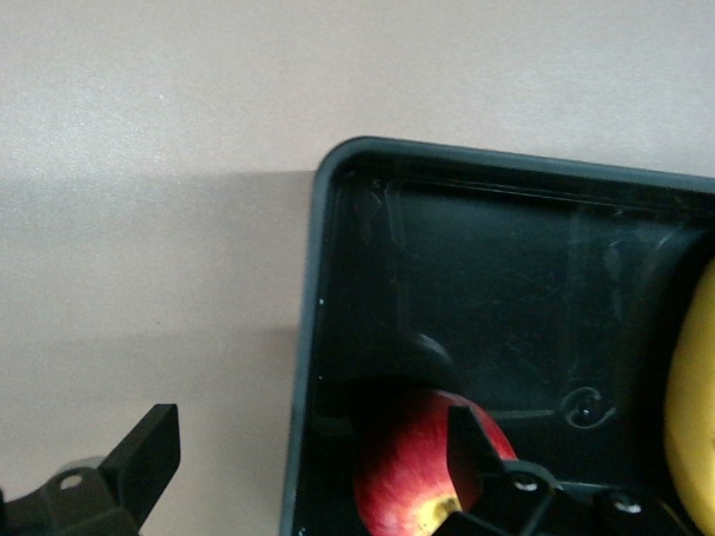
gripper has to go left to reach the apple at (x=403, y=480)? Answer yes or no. No
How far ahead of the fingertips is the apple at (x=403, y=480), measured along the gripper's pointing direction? 13 mm
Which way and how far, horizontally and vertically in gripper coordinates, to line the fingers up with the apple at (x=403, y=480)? 35 mm right, 26 mm down
